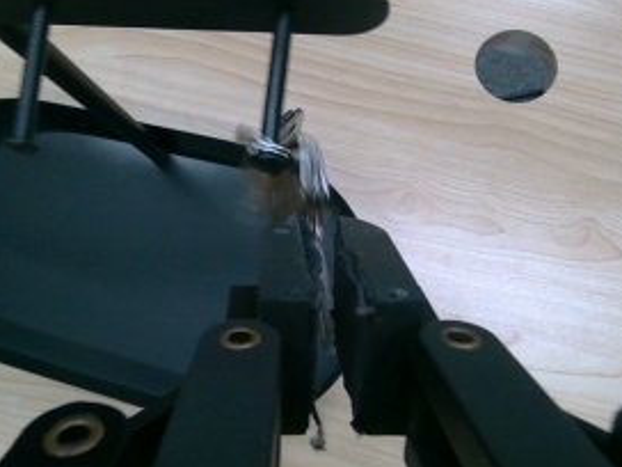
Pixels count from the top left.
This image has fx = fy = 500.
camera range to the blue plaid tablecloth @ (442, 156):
No blue plaid tablecloth visible
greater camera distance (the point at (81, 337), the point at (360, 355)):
The point at (81, 337)
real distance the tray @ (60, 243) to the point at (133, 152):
7.4 cm
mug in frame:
No
